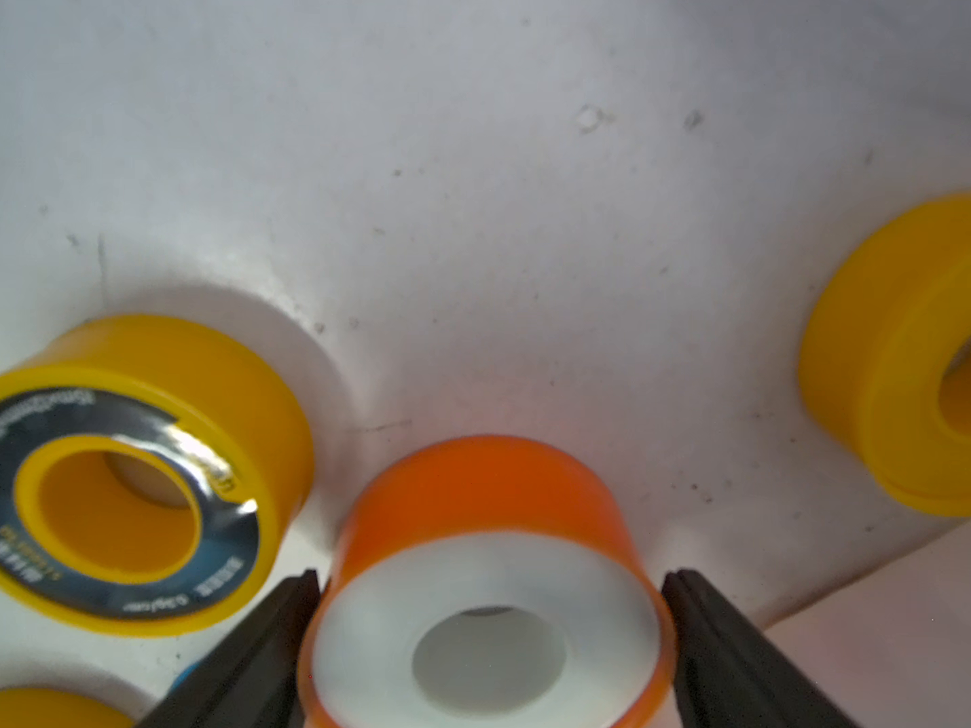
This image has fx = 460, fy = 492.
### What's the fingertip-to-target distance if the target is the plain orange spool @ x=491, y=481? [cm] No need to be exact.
Around 3 centimetres, I'd say.

